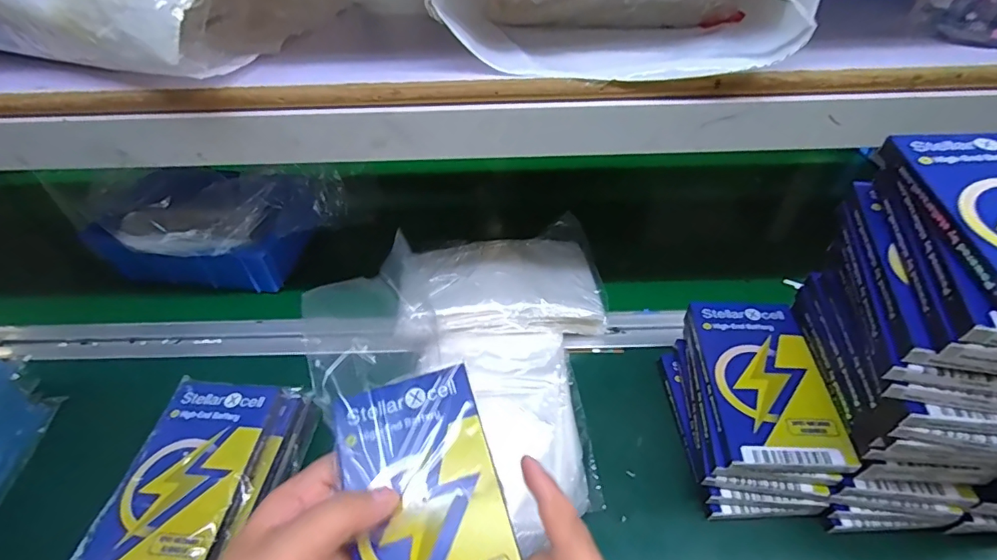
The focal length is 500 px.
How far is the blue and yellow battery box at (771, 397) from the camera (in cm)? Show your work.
Endpoints: (689, 305), (859, 466)
Real size ≈ 16.9 cm
Size in the image = √((859 − 689)² + (466 − 305)²) = 234 px
Depth = focal length × real size / size in the image = 500 × 16.9 / 234 = 36.1 cm
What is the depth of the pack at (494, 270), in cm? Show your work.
Endpoints: (398, 296), (597, 273)
Real size ≈ 19.8 cm
Size in the image = √((597 − 398)² + (296 − 273)²) = 200 px
Depth = focal length × real size / size in the image = 500 × 19.8 / 200 = 49.5 cm
